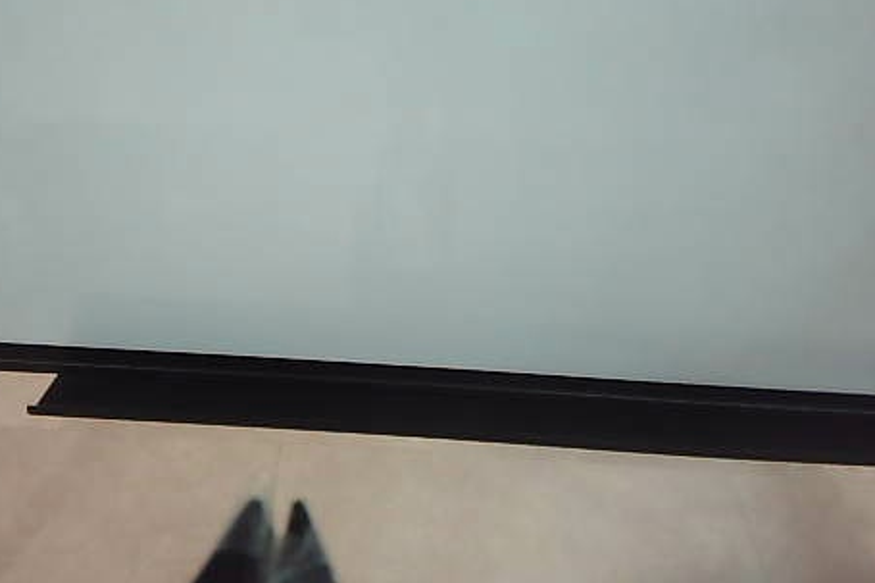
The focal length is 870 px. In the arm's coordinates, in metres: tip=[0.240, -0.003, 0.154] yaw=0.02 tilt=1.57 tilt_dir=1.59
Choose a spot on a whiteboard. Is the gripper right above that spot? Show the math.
Whiteboard: at (500, 49)
Where the gripper would land: below the image
Gap right in the image ~ 0.081 m
Gap up in the image ~ 0.364 m
Image right, in the arm's axes = (cos(yaw), sin(yaw)) = (cos(0.02), sin(0.02)) = (1.000, 0.020)
Image up, in the arm's axes = (-sin(yaw), cos(yaw)) = (-0.020, 1.000)
Move = gap right * image right + gap up * image up = 0.081 * (1.000, 0.020) + 0.364 * (-0.020, 1.000) = (0.074, 0.366) m
Target = tip + move = (0.240, -0.003) + (0.074, 0.366) = (0.314, 0.363) m
Distance to move = sqrt(0.074**2 + 0.366**2) = 0.373 m
Lined up (within 0.02 m)? 0.373 >= 0.02, so no
